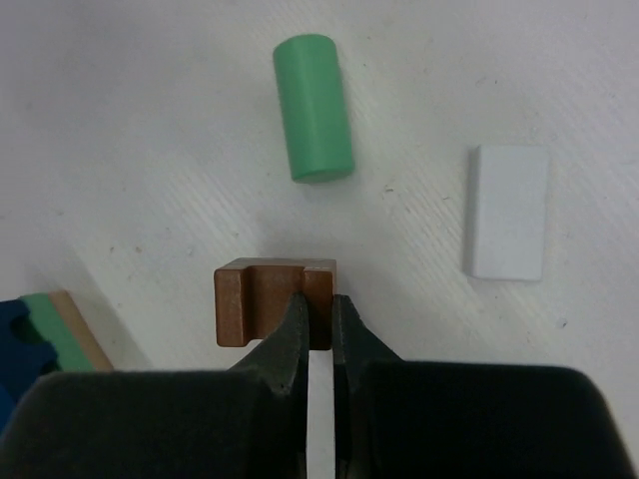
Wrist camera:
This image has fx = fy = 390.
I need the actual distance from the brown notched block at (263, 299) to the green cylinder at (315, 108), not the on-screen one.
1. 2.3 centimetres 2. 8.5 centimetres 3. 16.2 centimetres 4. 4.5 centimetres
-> 2
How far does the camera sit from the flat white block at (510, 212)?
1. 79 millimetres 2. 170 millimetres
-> 2
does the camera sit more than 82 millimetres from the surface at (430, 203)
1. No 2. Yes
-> 2
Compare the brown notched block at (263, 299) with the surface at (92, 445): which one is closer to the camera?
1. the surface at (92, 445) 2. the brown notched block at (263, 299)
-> 1
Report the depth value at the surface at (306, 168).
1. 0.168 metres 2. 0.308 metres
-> 1
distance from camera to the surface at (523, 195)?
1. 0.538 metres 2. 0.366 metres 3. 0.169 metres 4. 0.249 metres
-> 3
